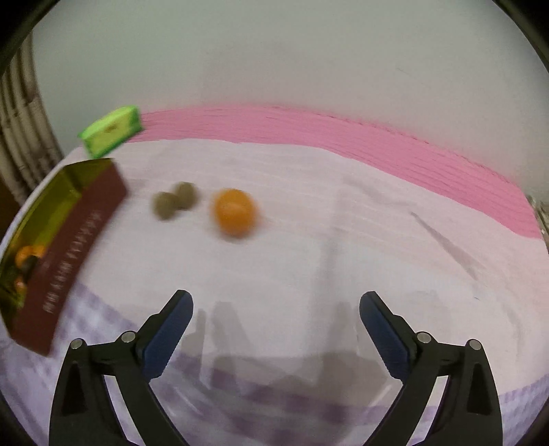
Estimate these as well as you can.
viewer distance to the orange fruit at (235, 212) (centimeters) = 16
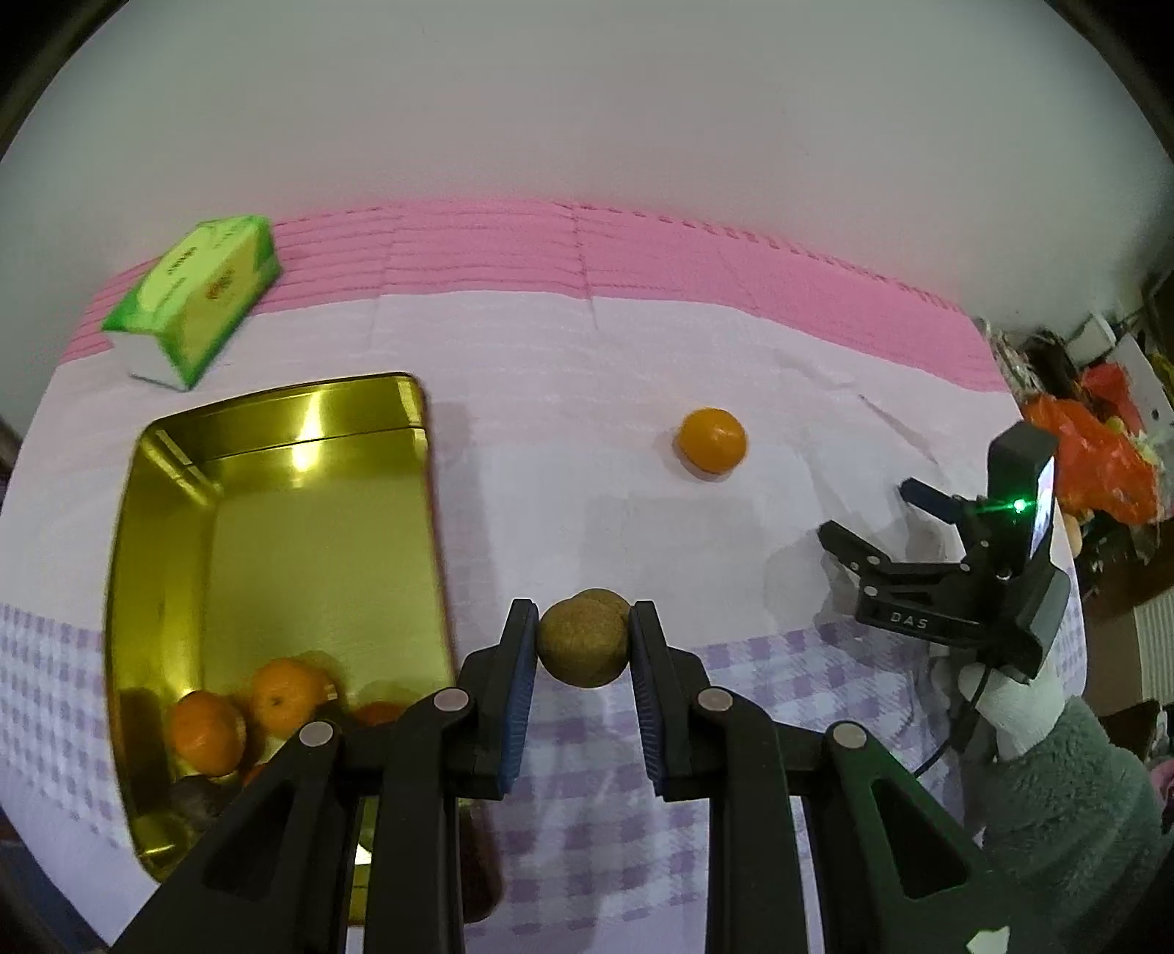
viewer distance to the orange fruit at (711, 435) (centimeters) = 23
